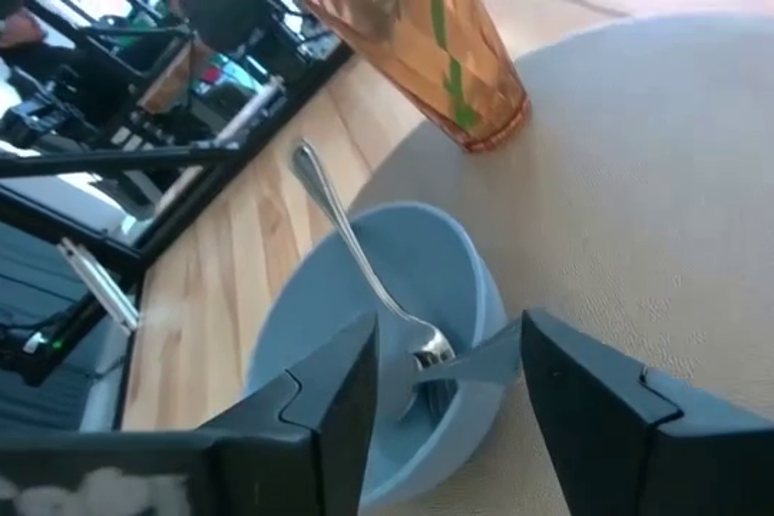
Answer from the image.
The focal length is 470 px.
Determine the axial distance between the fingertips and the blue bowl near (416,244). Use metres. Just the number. 0.146
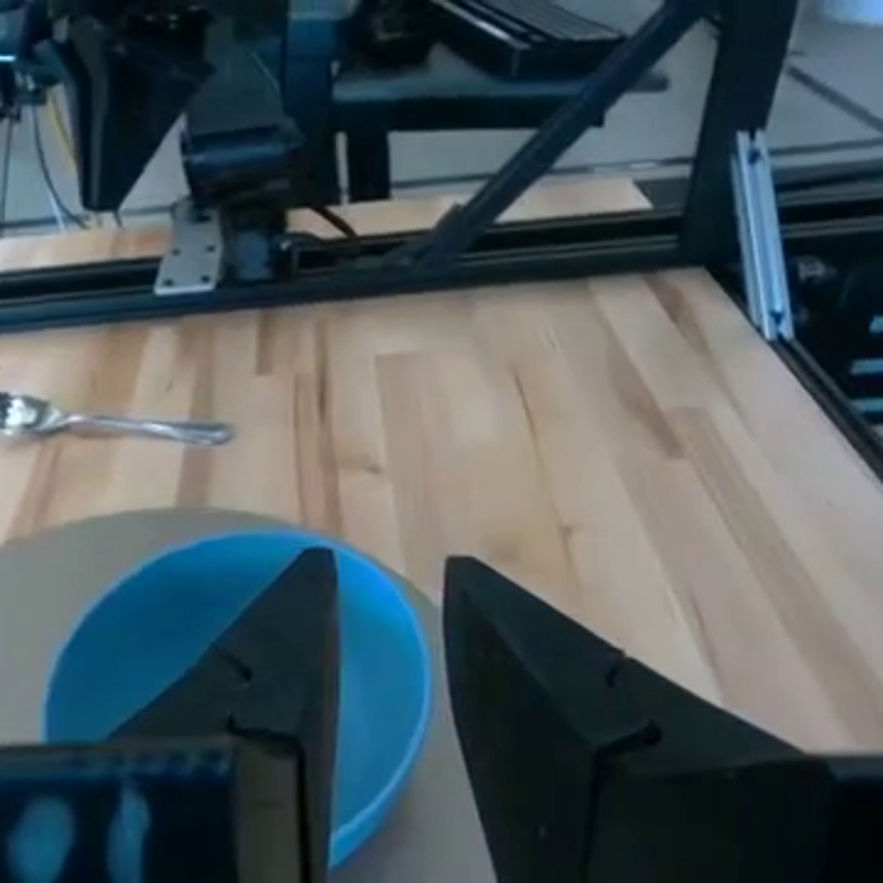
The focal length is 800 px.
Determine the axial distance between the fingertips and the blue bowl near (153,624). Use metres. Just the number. 0.211
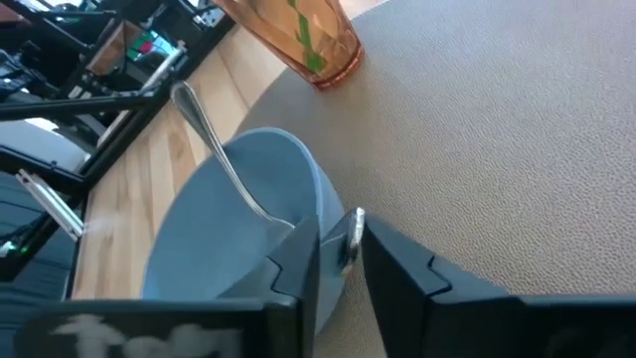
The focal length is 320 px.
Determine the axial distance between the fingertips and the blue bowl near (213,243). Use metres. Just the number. 0.117
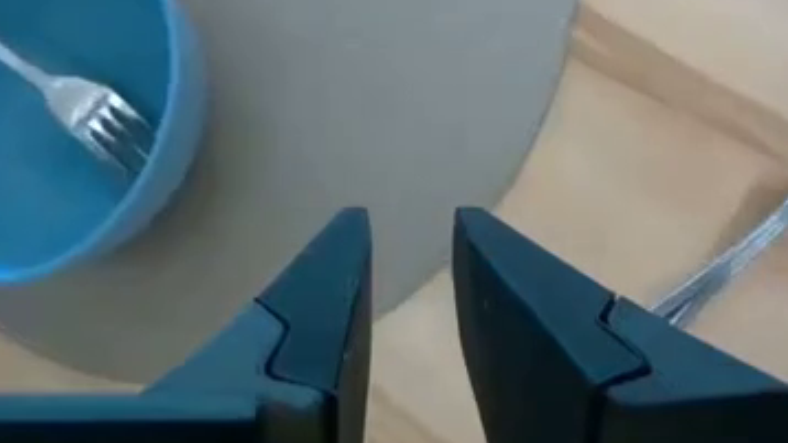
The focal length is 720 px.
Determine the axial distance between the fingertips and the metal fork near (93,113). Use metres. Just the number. 0.204
